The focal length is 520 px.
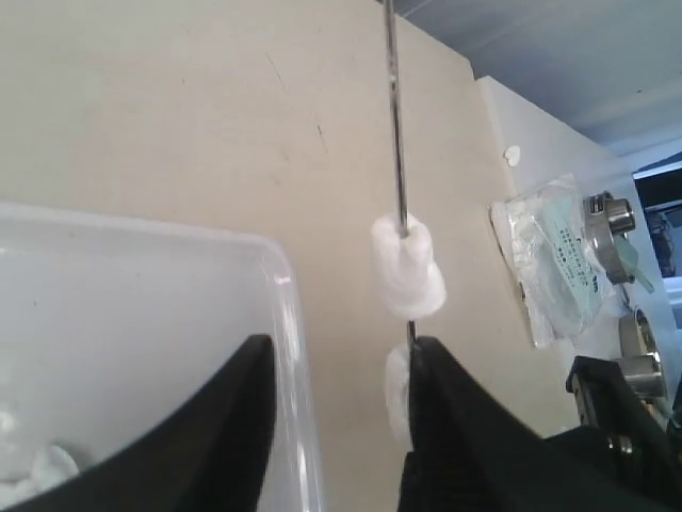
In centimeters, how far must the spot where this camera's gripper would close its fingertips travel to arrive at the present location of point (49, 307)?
17.1

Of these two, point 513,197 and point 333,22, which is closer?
point 333,22

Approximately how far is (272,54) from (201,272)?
208 millimetres

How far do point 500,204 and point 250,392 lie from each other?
669 millimetres

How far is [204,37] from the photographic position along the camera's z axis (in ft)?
1.20

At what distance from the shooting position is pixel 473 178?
71.1 cm

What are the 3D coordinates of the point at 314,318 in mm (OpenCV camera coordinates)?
(-18, 61, 375)

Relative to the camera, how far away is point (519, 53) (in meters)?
1.06

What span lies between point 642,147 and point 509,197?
4.650 feet

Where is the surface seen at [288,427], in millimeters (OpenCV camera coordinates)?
(-32, 119, 322)

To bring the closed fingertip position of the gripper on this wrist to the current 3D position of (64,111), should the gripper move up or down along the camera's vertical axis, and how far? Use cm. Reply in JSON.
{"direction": "up", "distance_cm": 9.3}

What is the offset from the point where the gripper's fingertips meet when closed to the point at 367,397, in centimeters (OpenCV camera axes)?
(1.9, 9.2, 27.6)

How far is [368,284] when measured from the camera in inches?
17.36

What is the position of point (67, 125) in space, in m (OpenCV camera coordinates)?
(-0.137, -0.054, 0.267)

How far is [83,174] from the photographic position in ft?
0.87

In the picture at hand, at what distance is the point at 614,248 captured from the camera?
43.46 inches

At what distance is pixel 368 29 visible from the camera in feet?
1.91

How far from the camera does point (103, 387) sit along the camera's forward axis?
24.1 cm

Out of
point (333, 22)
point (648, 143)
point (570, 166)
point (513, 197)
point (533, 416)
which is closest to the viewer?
point (333, 22)

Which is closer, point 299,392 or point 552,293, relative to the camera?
point 299,392

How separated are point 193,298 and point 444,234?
358mm

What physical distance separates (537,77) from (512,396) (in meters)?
0.82

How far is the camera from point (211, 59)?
366mm

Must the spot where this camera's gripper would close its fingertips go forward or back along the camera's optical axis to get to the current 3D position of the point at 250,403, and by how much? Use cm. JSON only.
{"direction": "back", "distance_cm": 2.8}

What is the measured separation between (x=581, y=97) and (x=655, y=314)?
27.21 inches

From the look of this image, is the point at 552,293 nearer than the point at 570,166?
Yes

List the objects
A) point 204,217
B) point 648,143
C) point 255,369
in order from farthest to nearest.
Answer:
point 648,143 → point 204,217 → point 255,369
